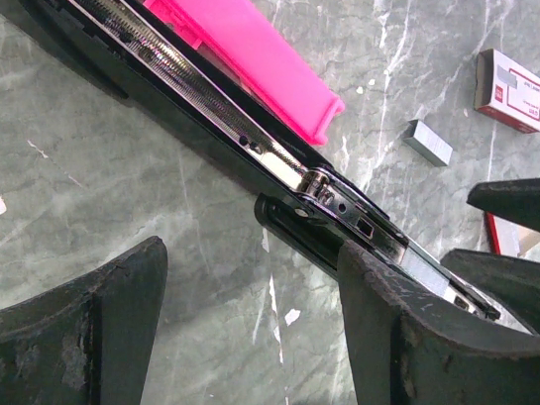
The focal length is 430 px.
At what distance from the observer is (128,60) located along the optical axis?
0.457ft

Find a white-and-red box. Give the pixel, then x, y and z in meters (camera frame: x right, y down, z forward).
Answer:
(510, 89), at (0.162, -0.076, 0.284)

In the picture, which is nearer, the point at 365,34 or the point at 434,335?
the point at 434,335

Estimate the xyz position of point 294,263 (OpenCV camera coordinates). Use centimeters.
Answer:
(1.2, 2.9, 20.3)

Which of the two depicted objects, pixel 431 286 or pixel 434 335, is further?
pixel 431 286

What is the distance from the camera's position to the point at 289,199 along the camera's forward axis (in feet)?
0.574

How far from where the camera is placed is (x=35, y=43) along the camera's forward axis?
146mm

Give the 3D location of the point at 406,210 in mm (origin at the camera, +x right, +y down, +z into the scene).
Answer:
(78, 5, 245)

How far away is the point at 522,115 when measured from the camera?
29.2 cm

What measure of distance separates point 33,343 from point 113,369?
0.038 metres

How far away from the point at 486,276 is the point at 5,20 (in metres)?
0.195

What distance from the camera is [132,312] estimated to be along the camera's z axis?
0.369ft

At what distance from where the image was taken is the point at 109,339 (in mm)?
96

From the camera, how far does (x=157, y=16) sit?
15.5cm

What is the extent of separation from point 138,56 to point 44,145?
0.149 ft

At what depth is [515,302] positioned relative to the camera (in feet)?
0.540

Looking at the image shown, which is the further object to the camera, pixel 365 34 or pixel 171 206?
pixel 365 34

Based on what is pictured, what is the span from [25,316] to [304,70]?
14.8 cm
